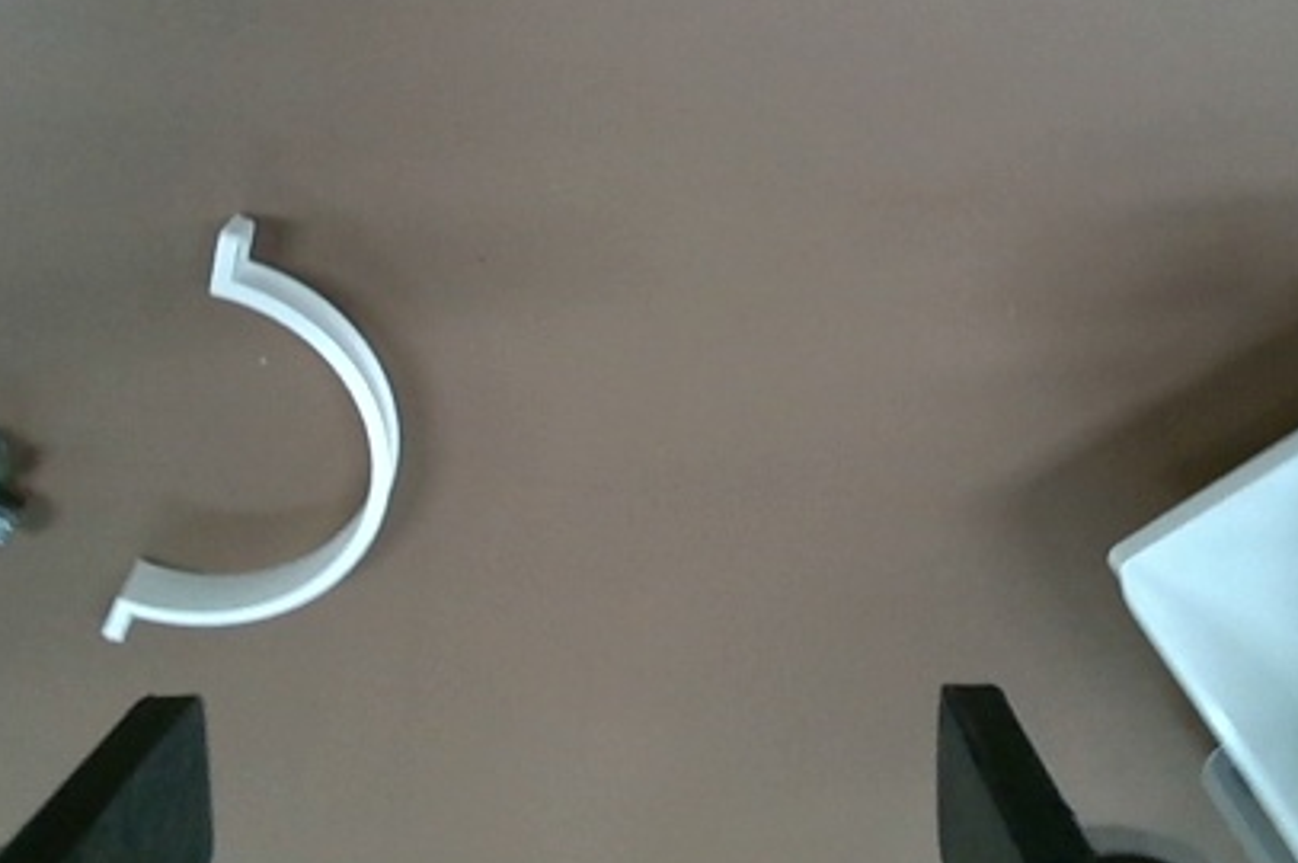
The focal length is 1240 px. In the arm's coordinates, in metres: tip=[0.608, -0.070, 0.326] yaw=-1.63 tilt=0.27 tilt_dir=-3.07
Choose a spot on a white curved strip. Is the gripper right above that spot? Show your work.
White curved strip: at (161, 596)
Spot straight below the gripper: (596, 114)
Gap right in the image ≈ -0.193 m
Gap up in the image ≈ -0.199 m
Image right, in the arm's axes = (cos(yaw), sin(yaw)) = (cos(-1.63), sin(-1.63)) = (-0.059, -0.998)
Image up, in the arm's axes = (-sin(yaw), cos(yaw)) = (0.998, -0.059)
Move = gap right · image right + gap up · image up = -0.193 · (-0.059, -0.998) + (-0.199) · (0.998, -0.059) = (-0.187, 0.204) m
Goal = tip + move = (0.608, -0.070) + (-0.187, 0.204) = (0.421, 0.134) m
Length of the move = √((-0.187)² + 0.204²) = 0.277 m
Lined up (within 0.02 m)? 0.277 ≥ 0.02, so no
